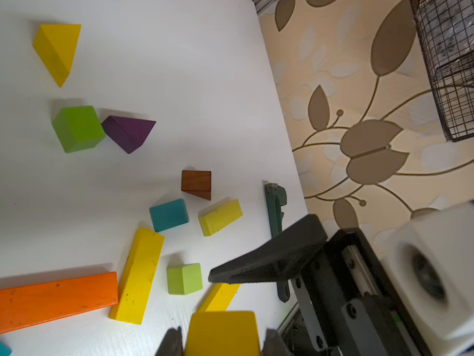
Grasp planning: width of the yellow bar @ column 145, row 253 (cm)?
3.2
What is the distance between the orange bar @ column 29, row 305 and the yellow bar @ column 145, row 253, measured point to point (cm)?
10.4
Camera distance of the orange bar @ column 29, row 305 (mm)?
183
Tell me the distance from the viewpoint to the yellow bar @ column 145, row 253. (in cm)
26.4
